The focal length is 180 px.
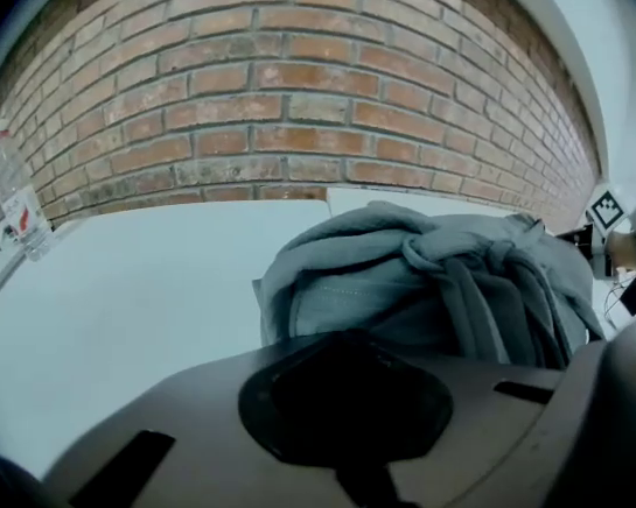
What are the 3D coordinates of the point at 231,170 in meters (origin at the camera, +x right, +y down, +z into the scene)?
(-0.180, -0.169, 0.326)

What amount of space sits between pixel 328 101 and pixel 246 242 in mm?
294

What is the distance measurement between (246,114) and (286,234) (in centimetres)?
25.4

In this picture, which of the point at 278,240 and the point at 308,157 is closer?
the point at 278,240

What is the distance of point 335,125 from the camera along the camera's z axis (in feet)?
0.963

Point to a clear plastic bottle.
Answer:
[12,198]

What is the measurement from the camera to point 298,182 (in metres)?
0.361

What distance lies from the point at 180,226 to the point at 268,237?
148mm

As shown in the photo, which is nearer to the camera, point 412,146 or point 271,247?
point 271,247

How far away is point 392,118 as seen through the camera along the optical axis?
287mm

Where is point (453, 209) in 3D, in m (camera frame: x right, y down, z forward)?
(0.286, -0.096, 0.305)

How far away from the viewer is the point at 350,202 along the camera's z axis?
0.285 meters

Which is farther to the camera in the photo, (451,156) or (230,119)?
(451,156)

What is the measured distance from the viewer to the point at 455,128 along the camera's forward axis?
0.295 metres

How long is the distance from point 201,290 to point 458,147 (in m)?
0.582

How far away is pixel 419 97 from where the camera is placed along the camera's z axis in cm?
25.5

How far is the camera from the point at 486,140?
0.307 meters

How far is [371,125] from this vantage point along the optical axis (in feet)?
0.971
